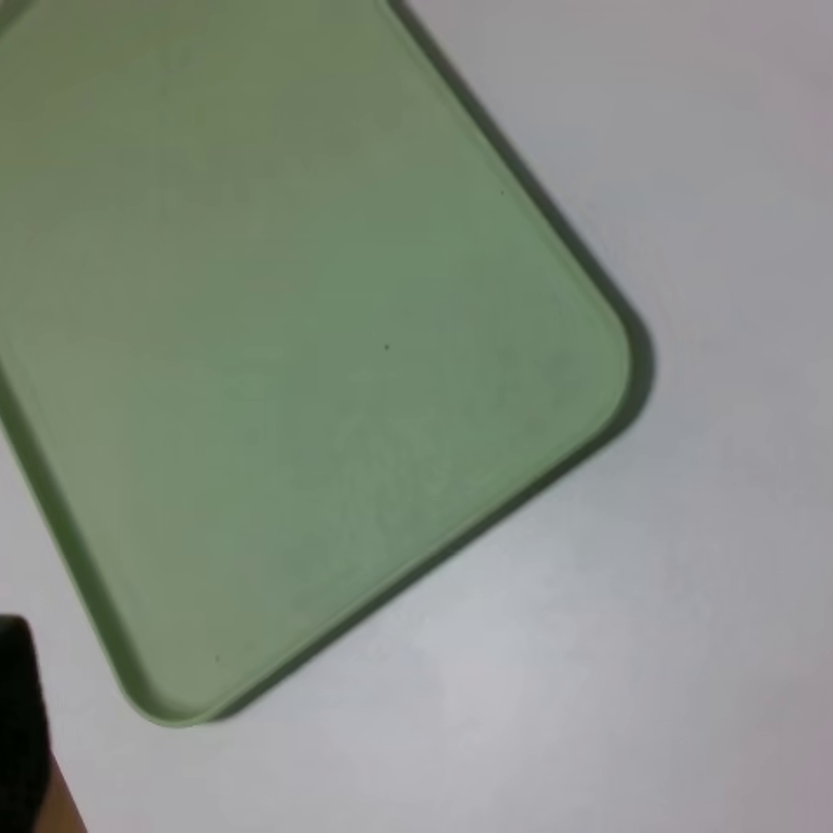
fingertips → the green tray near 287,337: 13.9 inches
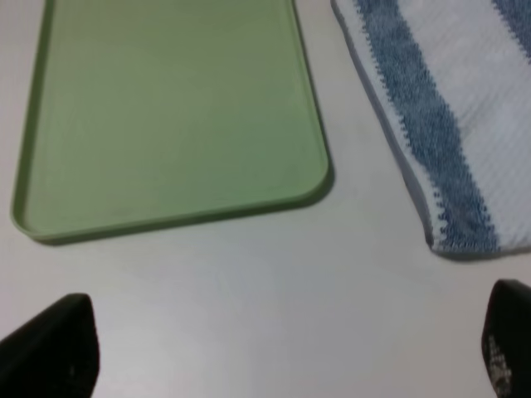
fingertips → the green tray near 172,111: 14.7 inches
